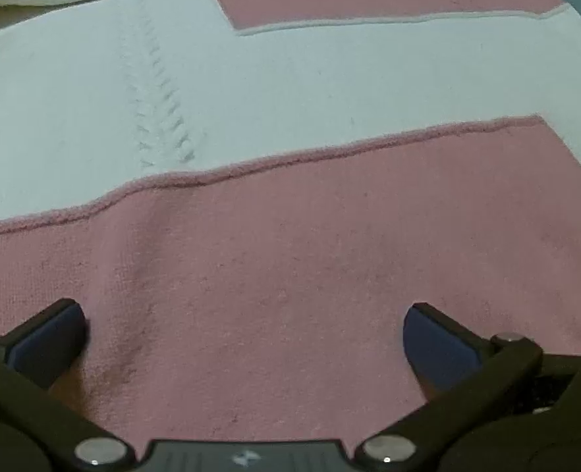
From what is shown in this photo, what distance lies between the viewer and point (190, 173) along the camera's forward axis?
181 mm

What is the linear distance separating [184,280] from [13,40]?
0.625 feet

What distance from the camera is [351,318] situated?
15.5 centimetres

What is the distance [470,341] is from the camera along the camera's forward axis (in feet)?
0.373

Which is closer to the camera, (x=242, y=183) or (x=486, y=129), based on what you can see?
(x=242, y=183)

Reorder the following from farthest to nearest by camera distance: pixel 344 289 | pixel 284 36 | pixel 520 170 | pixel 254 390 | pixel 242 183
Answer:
pixel 284 36 → pixel 520 170 → pixel 242 183 → pixel 344 289 → pixel 254 390

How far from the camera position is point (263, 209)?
0.176 m

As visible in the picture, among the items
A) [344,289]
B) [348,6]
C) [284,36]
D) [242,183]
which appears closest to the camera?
[344,289]

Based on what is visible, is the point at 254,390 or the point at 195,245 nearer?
the point at 254,390

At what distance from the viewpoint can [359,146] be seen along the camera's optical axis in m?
0.201

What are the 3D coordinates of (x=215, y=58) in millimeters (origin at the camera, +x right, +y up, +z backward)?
(-37, 89, -231)

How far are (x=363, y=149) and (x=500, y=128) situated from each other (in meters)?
0.079

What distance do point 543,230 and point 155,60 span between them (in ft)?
0.647

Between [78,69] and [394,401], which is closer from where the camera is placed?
[394,401]

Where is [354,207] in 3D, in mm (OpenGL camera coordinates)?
(24, 10, -181)

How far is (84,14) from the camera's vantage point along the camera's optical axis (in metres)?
0.253

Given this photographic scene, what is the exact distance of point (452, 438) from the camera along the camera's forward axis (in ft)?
0.215

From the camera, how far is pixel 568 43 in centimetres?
29.6

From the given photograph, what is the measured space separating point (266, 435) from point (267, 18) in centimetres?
22.3

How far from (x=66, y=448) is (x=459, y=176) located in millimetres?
181

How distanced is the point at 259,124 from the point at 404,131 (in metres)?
0.065

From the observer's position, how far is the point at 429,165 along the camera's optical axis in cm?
20.0

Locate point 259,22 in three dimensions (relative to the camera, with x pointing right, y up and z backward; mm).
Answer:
(-16, 120, -257)
